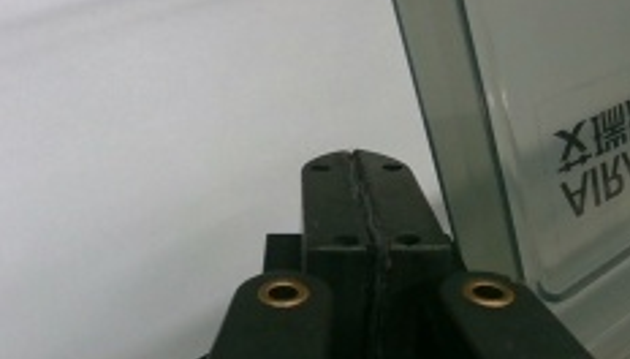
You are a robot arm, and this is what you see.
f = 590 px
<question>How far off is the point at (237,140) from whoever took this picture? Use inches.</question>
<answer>about 6.6 inches</answer>
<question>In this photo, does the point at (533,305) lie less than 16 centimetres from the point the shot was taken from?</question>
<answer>yes</answer>
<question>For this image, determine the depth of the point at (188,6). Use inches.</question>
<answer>about 7.7 inches</answer>
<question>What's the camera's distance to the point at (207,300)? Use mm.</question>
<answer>about 140 millimetres</answer>
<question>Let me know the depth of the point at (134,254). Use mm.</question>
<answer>about 143 millimetres</answer>
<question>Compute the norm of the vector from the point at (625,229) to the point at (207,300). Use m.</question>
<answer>about 0.099 metres</answer>
